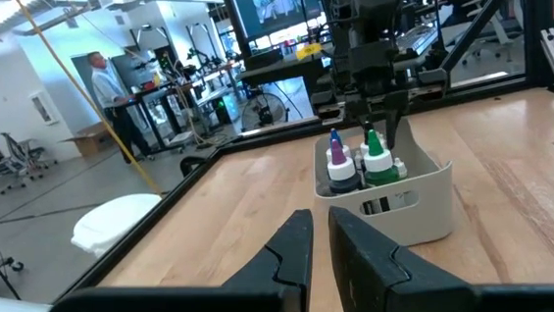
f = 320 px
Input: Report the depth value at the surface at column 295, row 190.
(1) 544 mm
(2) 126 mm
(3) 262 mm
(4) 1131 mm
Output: (1)
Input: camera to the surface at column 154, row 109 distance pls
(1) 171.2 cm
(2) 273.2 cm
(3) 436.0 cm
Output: (3)
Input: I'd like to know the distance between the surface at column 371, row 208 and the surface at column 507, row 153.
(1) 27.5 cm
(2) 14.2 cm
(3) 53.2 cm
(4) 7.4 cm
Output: (1)
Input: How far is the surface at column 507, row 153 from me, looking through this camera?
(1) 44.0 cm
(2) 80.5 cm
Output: (1)
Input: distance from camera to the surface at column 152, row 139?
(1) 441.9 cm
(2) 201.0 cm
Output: (1)
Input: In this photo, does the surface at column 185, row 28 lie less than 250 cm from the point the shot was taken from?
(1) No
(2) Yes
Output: (1)
